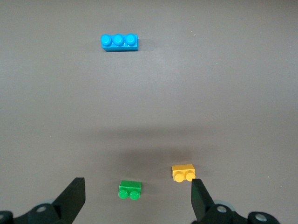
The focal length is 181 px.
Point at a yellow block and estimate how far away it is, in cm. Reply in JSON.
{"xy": [182, 173], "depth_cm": 50.9}
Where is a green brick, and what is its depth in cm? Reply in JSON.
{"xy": [129, 190], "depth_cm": 51.6}
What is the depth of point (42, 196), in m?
0.564
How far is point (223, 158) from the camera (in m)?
0.547
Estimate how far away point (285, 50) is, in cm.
50.8
